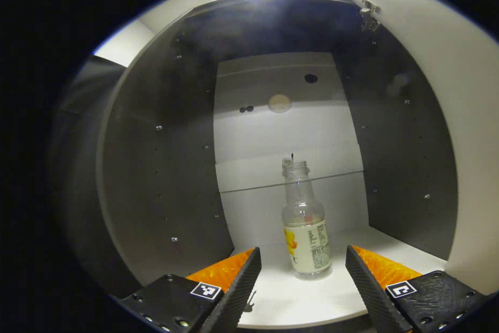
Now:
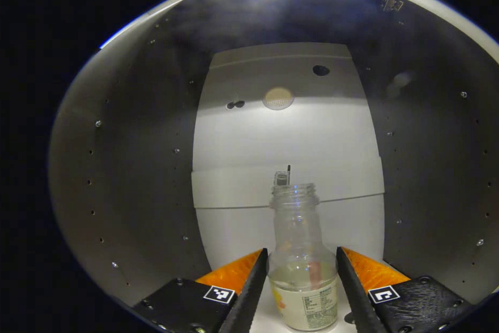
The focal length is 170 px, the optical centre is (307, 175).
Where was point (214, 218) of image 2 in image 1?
[235, 199]
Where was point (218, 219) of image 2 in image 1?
[238, 200]
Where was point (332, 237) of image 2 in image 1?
[326, 205]
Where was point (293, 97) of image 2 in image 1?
[291, 101]
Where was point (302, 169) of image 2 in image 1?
[301, 156]
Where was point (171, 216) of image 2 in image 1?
[207, 195]
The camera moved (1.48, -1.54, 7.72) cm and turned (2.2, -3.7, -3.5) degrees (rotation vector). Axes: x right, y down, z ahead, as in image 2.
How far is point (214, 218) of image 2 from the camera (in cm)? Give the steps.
Same point in image 1: (235, 199)
Lens distortion: too large to triangulate
Depth by eye ≈ 17.6 cm
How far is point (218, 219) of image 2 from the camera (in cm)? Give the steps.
Same point in image 1: (238, 200)
Lens distortion: too large to triangulate
Depth by eye ≈ 17.6 cm
